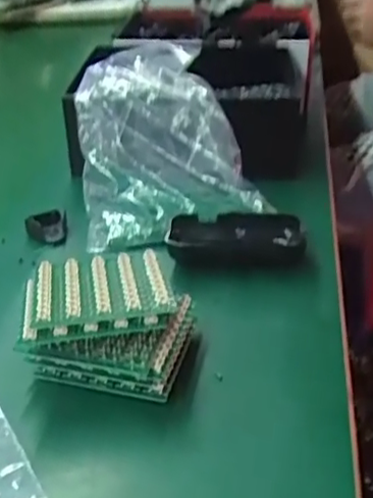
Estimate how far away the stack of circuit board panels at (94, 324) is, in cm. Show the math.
Edge pixels: (20, 324), (194, 324)
True span ≈ 11.4 cm
Span in pixels = 194 − 20 = 174 px
Focal length ≈ 650 px
Depth = focal length × true span / span in pixels = 650 × 11.4 / 174 = 42.6 cm
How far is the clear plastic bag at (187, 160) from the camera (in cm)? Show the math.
Edge pixels: (116, 53), (165, 239)
True span ≈ 18.4 cm
Span in pixels = √((165 − 116)² + (239 − 53)²) = 192 px
Depth = focal length × true span / span in pixels = 650 × 18.4 / 192 = 62.3 cm
